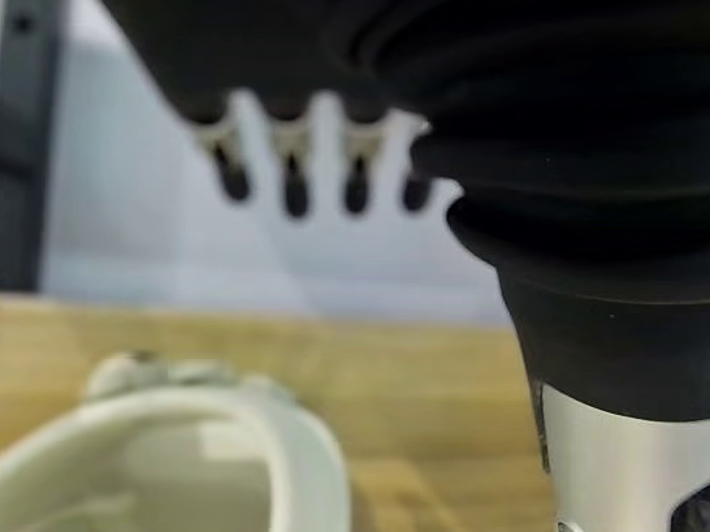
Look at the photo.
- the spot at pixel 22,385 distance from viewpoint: 21.3 cm
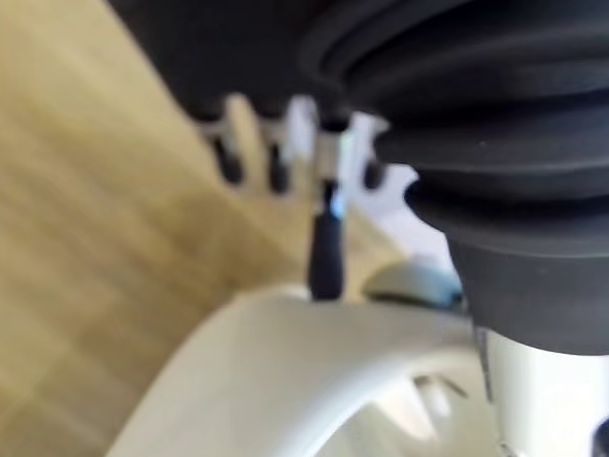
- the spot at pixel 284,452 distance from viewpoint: 9.8 cm
